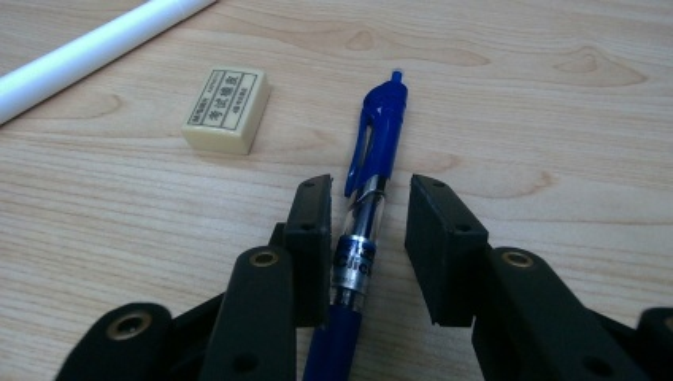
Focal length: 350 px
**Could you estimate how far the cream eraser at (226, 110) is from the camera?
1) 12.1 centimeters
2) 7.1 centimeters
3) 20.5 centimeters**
1

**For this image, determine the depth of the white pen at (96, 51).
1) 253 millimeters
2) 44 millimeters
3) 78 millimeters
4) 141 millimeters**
4

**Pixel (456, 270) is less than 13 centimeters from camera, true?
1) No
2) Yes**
2

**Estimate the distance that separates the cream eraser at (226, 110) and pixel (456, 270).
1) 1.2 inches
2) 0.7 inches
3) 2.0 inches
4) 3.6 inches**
4

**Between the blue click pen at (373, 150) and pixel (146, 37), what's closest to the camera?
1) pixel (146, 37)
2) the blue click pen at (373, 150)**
2

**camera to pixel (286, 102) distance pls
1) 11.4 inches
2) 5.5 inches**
2

